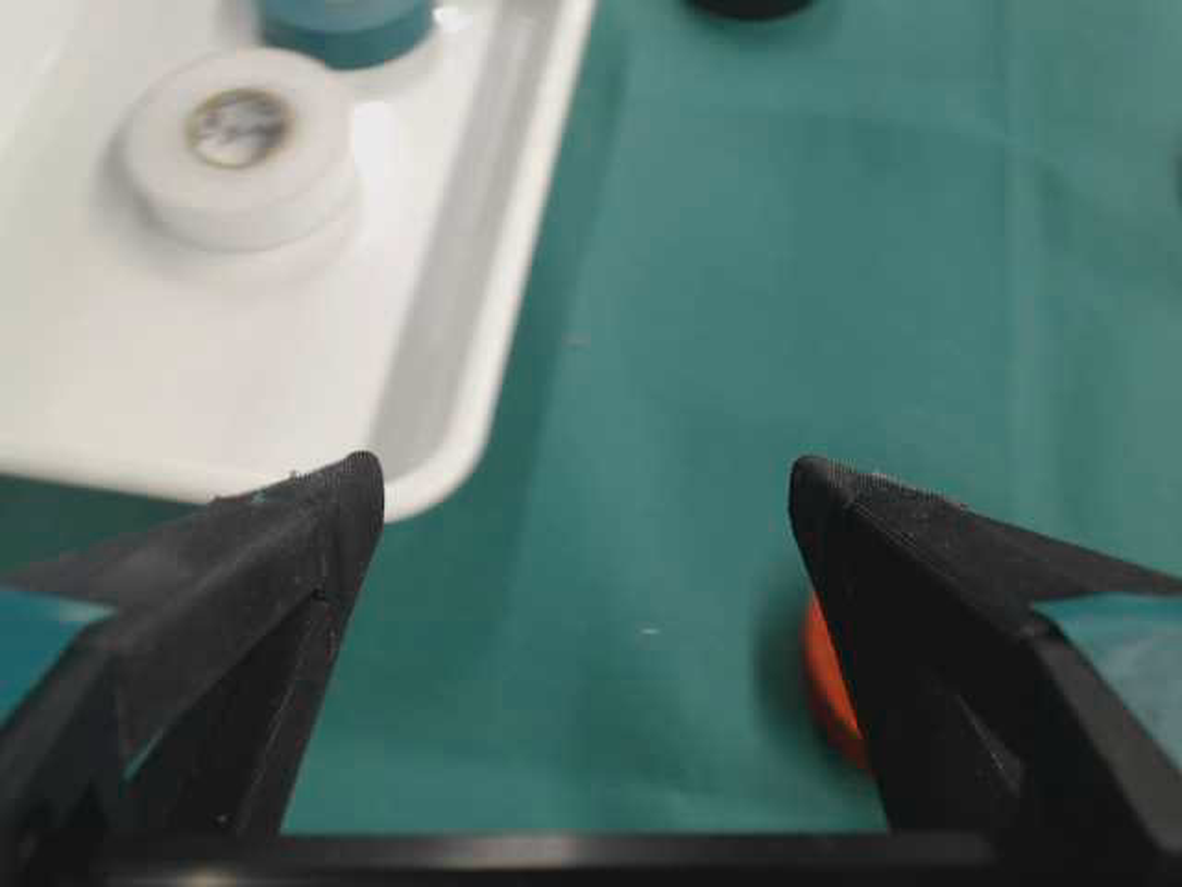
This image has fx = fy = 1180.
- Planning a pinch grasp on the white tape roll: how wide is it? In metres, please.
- 0.07 m
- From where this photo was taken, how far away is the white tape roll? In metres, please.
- 0.40 m
